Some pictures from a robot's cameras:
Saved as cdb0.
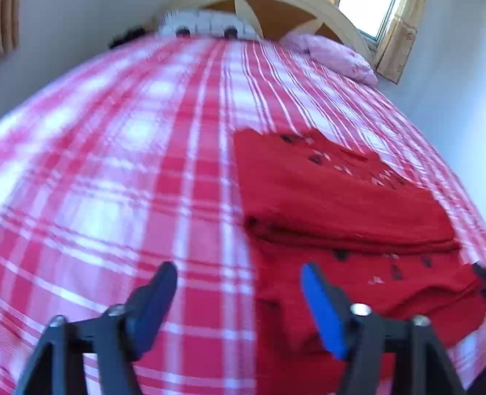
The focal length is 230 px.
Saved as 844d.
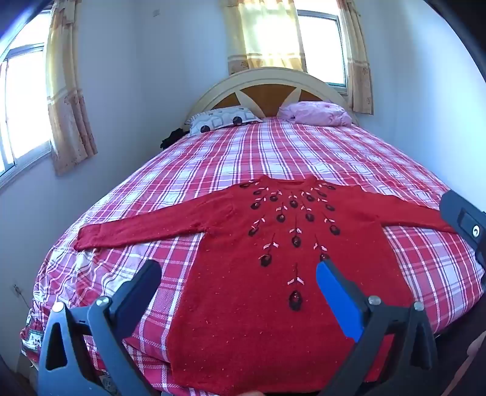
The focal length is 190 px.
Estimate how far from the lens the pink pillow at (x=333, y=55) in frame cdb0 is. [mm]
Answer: 1059 mm
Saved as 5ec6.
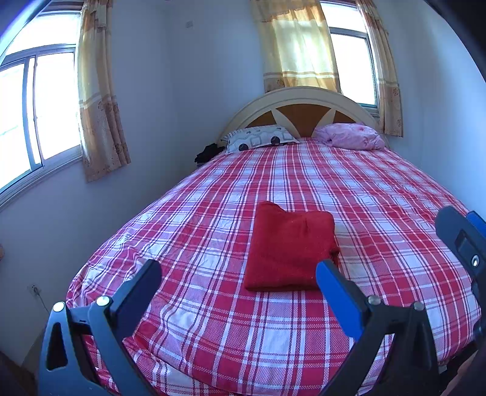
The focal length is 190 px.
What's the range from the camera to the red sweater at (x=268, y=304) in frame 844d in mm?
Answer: 231 mm
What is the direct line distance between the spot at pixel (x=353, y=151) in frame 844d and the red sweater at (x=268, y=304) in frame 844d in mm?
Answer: 819 mm
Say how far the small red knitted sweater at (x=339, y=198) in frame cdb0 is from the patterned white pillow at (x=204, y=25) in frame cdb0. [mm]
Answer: 1221 mm
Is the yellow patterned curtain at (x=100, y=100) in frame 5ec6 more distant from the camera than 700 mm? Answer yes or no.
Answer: yes
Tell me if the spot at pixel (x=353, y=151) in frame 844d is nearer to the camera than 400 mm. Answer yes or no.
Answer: no
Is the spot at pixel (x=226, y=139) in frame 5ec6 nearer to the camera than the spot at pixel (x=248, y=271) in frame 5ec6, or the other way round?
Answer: the spot at pixel (x=248, y=271) in frame 5ec6
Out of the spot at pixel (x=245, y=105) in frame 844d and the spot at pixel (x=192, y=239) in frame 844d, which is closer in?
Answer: the spot at pixel (x=192, y=239) in frame 844d
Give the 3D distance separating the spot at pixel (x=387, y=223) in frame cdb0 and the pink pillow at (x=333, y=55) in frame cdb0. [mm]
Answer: 1244 mm
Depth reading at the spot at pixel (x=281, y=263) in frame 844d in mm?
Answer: 291 mm
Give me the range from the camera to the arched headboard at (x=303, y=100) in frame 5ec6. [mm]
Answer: 1546 mm
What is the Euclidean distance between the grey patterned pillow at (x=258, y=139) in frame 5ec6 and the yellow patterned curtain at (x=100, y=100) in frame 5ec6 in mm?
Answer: 1289 mm
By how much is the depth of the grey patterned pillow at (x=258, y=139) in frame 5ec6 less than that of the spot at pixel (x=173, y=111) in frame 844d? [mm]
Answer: 385 mm
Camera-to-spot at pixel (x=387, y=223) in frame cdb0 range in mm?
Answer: 250 mm
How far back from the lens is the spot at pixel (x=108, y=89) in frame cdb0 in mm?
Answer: 361 mm
